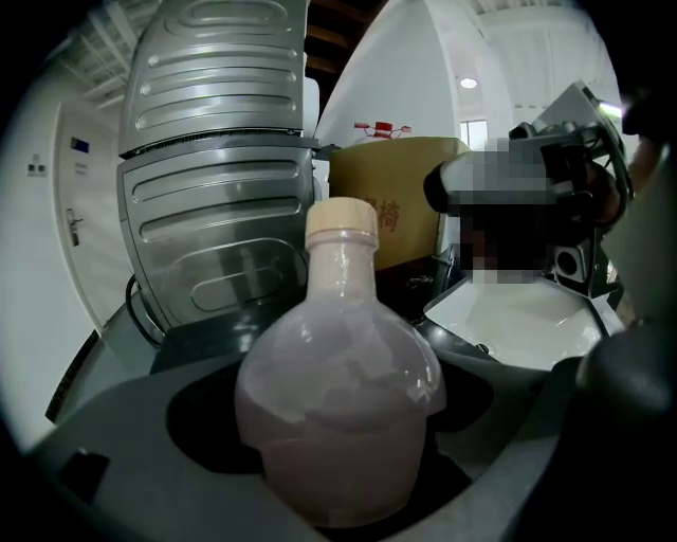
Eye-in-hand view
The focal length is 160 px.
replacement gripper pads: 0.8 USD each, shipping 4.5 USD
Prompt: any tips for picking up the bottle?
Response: Grip gently and keep it upright.

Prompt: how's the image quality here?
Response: Strong fisheye distortion, dark edges, one area pixelated.

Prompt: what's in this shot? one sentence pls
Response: A fisheye view of a room with a round bottle close up in the middle, ribbed grey metal panels and a cardboard box behind it, and some equipment with a white tray-like surface on the right.

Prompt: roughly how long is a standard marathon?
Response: About 42.2 km.

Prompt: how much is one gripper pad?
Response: 0.8 USD

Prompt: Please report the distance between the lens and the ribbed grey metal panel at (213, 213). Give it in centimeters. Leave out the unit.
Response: 29.8

